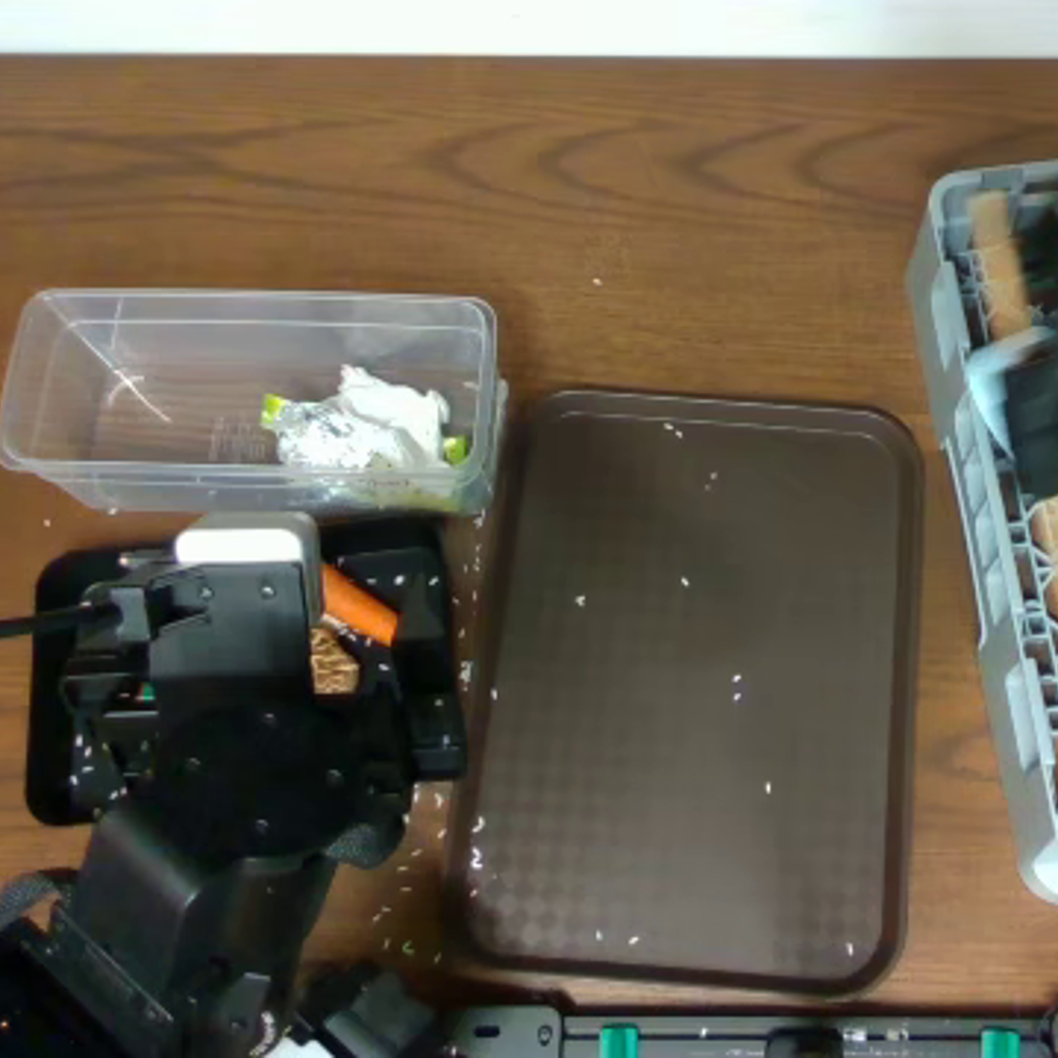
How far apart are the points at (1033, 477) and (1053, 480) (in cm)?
1.1
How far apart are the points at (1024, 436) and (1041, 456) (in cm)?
1.4
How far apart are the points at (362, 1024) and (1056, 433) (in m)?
0.456
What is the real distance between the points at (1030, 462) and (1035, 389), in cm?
3.4
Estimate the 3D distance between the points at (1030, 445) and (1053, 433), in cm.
1.2
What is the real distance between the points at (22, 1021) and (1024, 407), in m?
0.451
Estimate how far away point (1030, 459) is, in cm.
61.9
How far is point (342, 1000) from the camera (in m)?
0.693
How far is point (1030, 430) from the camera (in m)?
0.615
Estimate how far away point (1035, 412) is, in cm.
61.3
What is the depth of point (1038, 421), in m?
0.614
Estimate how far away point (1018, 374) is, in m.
0.606
